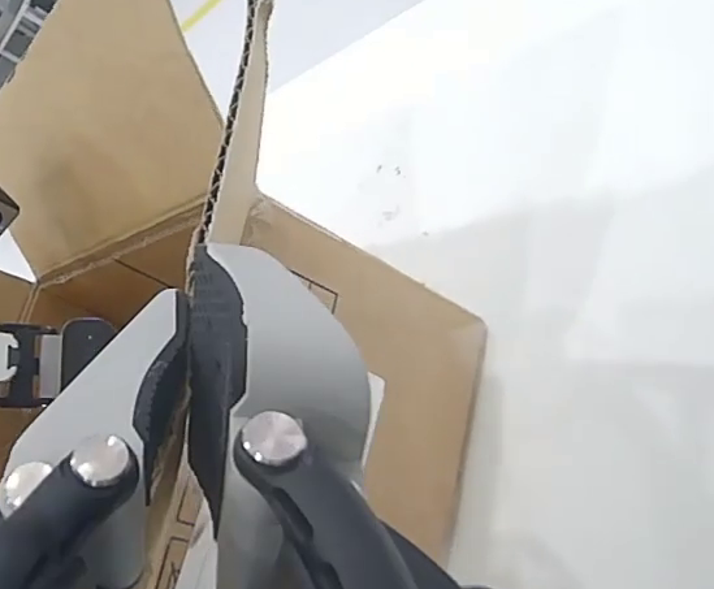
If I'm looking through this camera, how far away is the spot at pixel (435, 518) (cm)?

30.6cm

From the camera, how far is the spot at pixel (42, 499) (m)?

0.072m

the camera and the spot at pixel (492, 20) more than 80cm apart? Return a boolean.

false

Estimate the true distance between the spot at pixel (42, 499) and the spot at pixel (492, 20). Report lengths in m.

0.434m

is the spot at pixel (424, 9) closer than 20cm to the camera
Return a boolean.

false

